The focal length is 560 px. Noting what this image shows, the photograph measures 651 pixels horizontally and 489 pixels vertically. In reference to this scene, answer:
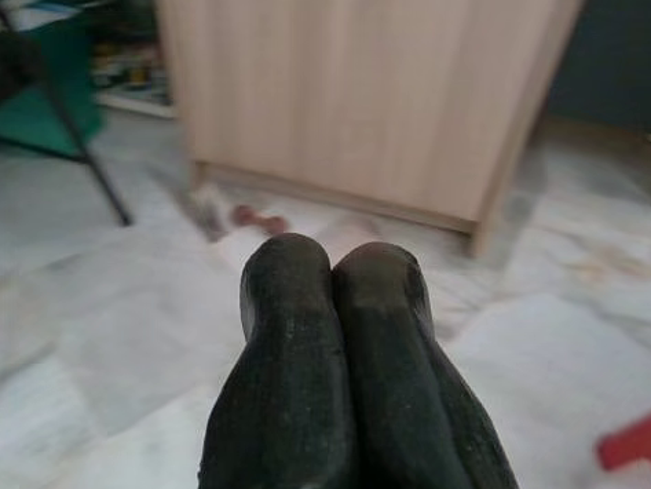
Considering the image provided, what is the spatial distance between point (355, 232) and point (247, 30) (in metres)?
0.424

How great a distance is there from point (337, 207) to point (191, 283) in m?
0.335

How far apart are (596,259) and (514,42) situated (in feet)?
1.668

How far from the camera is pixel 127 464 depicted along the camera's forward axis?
75.7 centimetres

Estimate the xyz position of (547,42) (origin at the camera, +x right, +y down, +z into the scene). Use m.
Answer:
(0.292, -0.268, 0.760)

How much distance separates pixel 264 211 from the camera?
1106mm

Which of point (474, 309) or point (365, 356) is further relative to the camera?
point (474, 309)

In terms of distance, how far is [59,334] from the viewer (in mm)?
881

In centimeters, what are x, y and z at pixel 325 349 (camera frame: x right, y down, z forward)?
(0.0, 1.2, 6.6)

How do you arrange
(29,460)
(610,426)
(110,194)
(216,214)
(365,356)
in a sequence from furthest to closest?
(216,214), (110,194), (610,426), (29,460), (365,356)

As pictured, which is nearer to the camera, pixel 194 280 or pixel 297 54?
pixel 297 54

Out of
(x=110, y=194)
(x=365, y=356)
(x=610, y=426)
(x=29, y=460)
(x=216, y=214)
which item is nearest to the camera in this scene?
(x=365, y=356)

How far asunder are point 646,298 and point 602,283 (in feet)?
0.247

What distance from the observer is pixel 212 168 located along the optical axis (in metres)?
1.102

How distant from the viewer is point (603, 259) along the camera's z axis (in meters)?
1.088

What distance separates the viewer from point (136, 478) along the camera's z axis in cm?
74.6

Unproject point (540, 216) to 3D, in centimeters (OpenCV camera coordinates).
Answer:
(43.2, -5.5, 115.7)

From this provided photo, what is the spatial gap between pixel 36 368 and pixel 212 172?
0.497 metres

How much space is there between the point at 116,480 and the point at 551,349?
0.706 metres

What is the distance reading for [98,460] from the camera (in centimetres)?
75.7

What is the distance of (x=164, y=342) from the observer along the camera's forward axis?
88.7cm

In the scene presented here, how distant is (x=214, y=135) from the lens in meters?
1.009
